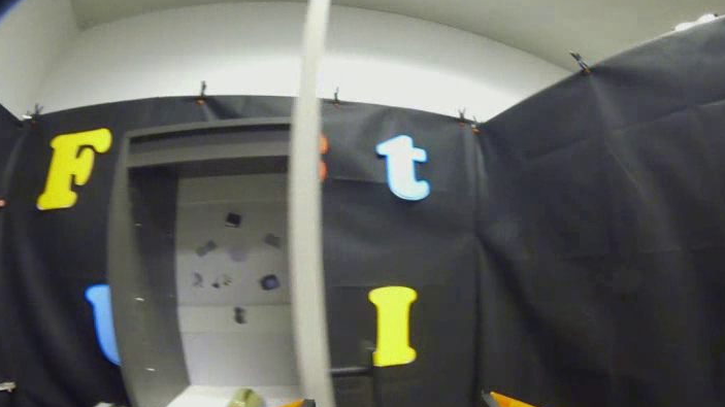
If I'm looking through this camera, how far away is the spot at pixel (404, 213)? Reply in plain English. The depth is 1172 millimetres.
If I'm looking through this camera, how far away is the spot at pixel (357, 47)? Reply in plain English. The depth is 1442 millimetres.
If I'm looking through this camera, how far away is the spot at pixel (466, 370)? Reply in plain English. The depth is 1073 millimetres.
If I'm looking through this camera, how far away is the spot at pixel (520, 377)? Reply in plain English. The depth is 898 millimetres.
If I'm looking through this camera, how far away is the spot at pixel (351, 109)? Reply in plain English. The depth is 1228 millimetres.
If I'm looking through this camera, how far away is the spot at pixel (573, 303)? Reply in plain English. The depth is 769 millimetres.
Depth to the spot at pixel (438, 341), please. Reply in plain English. Roughly 1085 millimetres from the viewpoint.
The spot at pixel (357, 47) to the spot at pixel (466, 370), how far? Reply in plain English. 1655 millimetres
